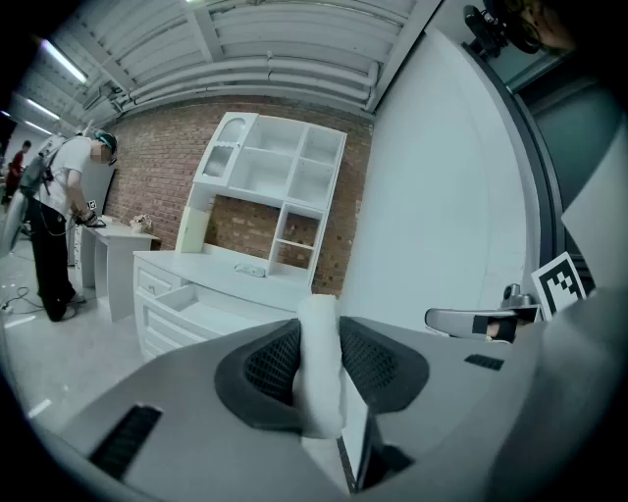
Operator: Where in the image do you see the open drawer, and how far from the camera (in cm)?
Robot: [185, 305], 50.2 centimeters
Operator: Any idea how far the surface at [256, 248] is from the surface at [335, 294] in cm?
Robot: approx. 77.1 centimeters
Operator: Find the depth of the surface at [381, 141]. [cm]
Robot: approx. 106.1 centimeters
